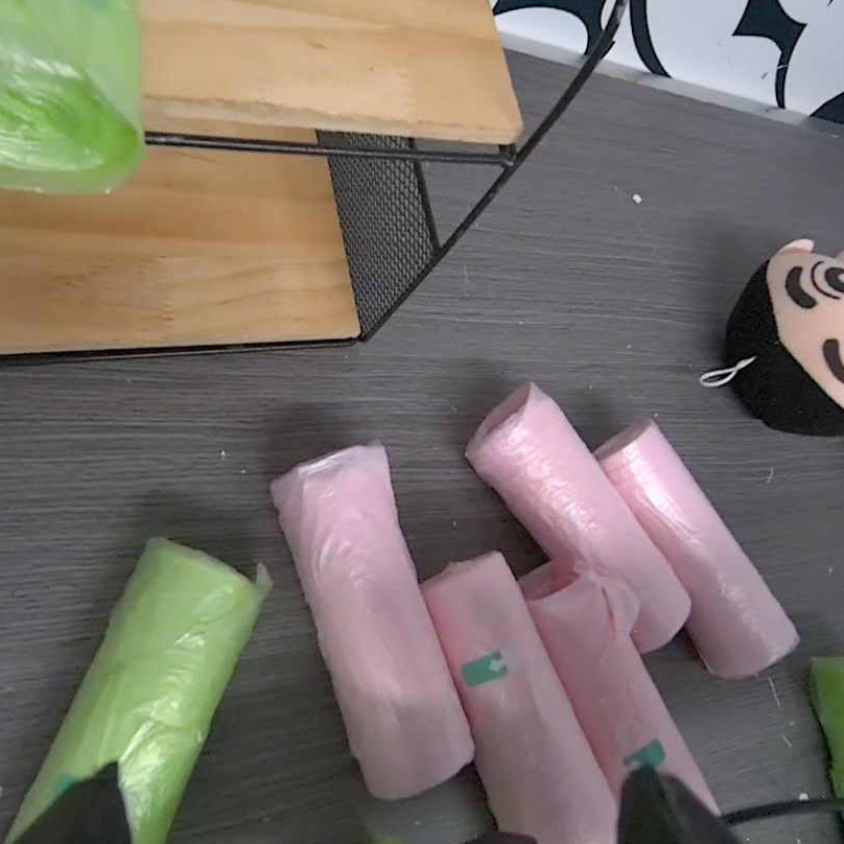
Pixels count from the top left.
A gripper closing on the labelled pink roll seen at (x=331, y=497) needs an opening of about 49 mm.
